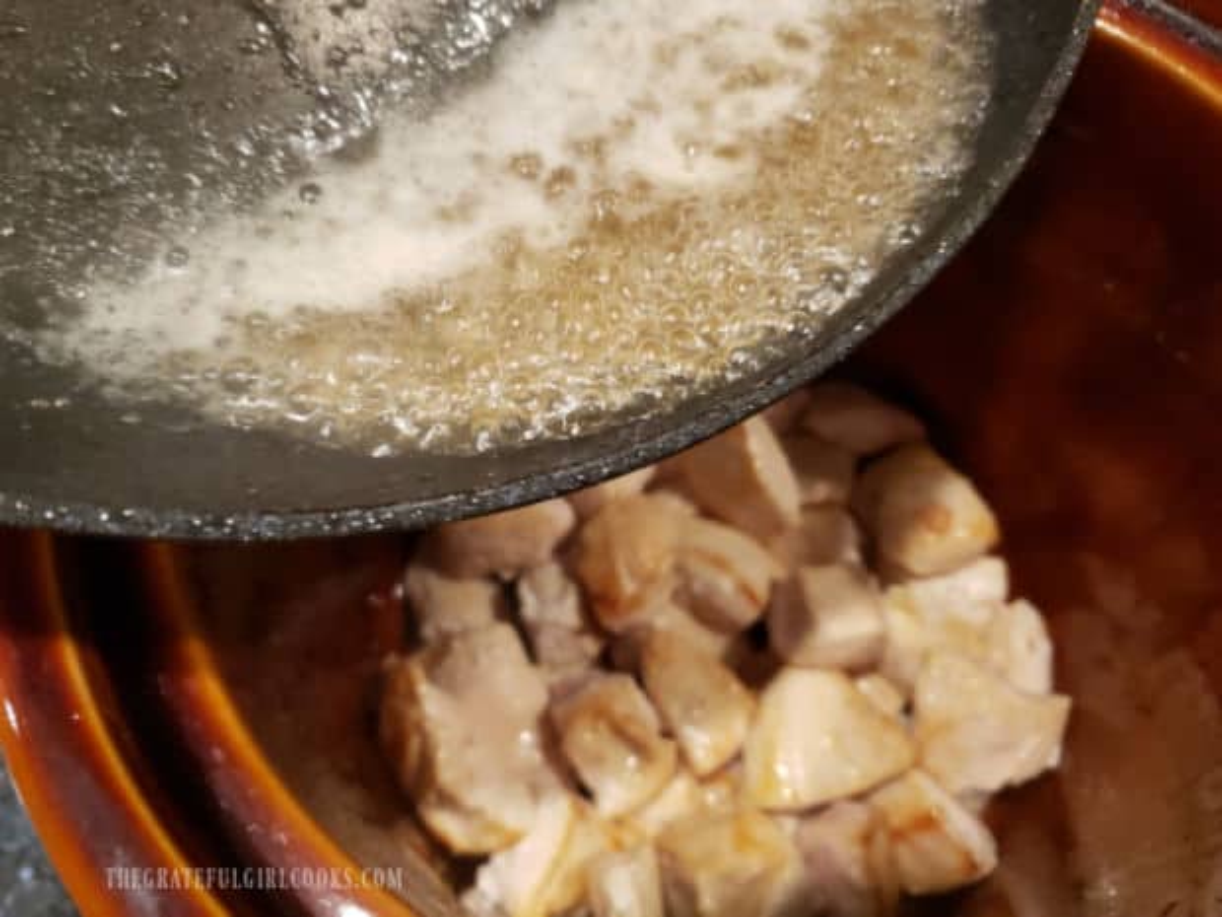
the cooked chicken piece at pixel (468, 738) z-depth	0.374 metres
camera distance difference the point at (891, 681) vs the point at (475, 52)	0.079 metres
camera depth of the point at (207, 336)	0.295 metres
